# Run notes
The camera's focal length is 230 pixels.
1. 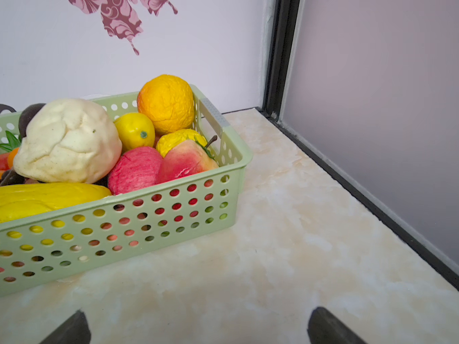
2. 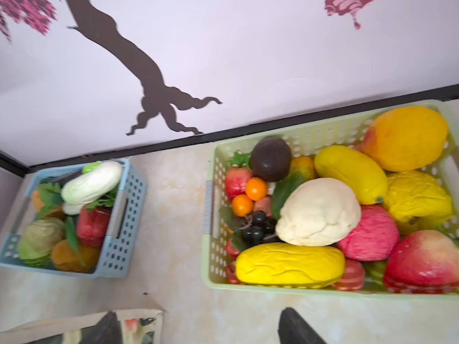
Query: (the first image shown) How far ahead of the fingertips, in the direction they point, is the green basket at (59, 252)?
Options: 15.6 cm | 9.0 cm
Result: 9.0 cm
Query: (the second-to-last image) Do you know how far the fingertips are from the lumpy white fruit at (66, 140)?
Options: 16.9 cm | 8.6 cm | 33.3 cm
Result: 16.9 cm
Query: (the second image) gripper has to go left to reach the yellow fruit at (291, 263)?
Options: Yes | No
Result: No
